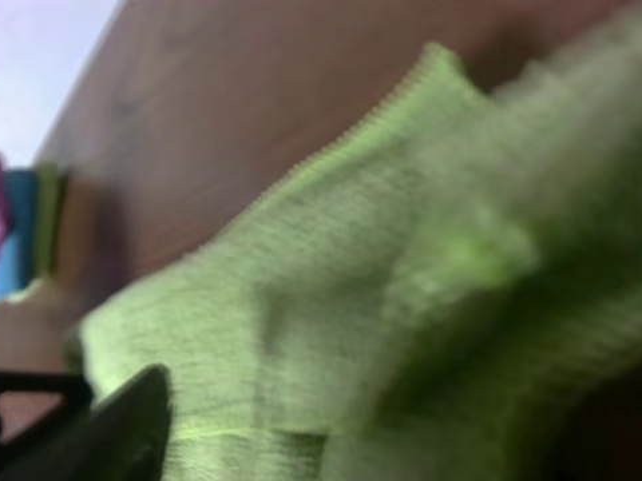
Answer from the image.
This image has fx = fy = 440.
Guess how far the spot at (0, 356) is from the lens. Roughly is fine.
About 56 centimeters.
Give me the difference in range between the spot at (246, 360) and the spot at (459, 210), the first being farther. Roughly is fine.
The spot at (246, 360) is farther by 4 centimeters.
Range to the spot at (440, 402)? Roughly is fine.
Roughly 7 centimeters.
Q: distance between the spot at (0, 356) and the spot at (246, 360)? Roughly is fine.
approx 61 centimeters
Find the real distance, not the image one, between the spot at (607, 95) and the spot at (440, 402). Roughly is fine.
6 centimeters
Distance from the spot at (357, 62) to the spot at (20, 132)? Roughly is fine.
approx 65 centimeters
